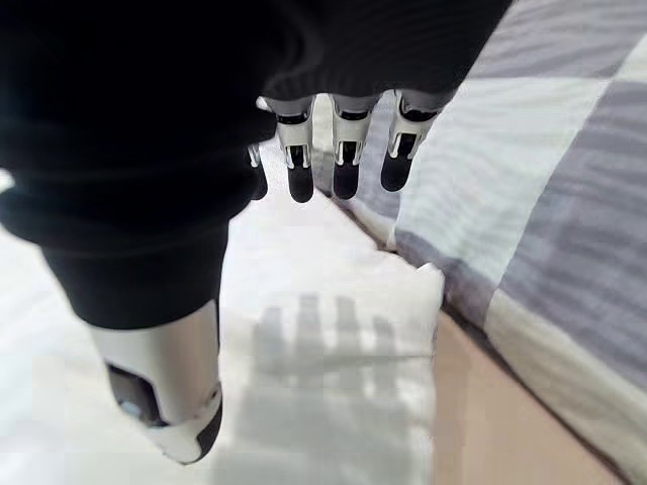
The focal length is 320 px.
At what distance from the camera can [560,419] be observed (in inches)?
8.34

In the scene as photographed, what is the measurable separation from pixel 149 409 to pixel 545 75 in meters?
0.321

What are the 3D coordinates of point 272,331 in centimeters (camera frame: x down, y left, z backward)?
(6.3, 3.1, -27.2)

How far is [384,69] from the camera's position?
71mm

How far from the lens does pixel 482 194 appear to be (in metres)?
0.260

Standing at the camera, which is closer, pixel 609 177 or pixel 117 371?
pixel 117 371

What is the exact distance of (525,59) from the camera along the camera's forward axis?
256mm

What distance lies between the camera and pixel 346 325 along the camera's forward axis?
0.277 metres

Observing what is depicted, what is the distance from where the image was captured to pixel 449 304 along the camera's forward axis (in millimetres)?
285

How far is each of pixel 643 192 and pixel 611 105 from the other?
0.064 meters

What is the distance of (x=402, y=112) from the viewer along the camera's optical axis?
129 millimetres

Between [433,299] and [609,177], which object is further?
[433,299]

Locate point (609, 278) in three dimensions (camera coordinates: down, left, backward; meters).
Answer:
(0.012, -0.177, -0.187)

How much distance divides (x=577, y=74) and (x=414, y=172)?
0.140 meters

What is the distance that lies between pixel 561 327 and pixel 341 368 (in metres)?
0.149

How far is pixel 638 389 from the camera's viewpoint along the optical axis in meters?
0.172

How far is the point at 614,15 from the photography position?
0.208m

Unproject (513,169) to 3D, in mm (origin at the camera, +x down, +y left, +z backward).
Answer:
(-67, -155, -243)

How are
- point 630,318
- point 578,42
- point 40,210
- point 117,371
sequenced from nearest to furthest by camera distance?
1. point 40,210
2. point 117,371
3. point 630,318
4. point 578,42

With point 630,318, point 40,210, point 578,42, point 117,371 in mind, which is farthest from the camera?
point 578,42

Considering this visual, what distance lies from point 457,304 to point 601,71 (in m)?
0.191

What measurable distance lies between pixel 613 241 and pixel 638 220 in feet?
0.053

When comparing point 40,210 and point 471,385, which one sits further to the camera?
point 471,385
